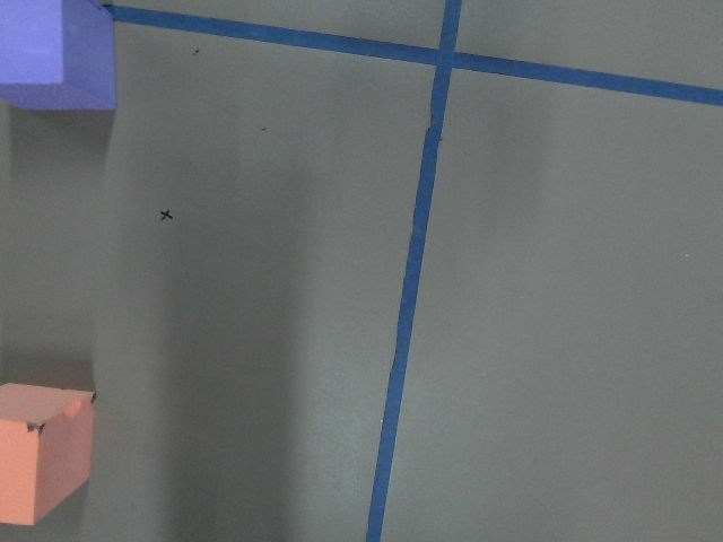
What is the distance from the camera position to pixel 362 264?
34.3cm

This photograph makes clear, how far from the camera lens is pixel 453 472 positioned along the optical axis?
1.158ft

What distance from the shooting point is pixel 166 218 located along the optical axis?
0.34m

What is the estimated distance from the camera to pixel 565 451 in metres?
0.35

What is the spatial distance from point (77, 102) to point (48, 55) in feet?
0.14

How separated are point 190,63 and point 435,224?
18.8 cm

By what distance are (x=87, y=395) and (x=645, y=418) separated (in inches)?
14.63

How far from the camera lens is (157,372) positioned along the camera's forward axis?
1.143 ft

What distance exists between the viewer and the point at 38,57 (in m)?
0.28

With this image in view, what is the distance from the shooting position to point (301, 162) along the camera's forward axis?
339mm

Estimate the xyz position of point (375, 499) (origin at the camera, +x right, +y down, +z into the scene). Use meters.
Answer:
(0.009, 0.156, 0.354)

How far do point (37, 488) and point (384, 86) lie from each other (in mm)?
314

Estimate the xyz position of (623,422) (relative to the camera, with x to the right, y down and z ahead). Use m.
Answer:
(0.175, 0.103, 0.351)

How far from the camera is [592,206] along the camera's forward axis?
0.34 meters

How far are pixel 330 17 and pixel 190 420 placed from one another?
0.917 feet

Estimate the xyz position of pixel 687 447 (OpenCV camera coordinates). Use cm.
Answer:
(21.9, 12.1, 35.2)

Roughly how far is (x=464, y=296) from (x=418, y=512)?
150mm

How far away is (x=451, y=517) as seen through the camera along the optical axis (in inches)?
13.98
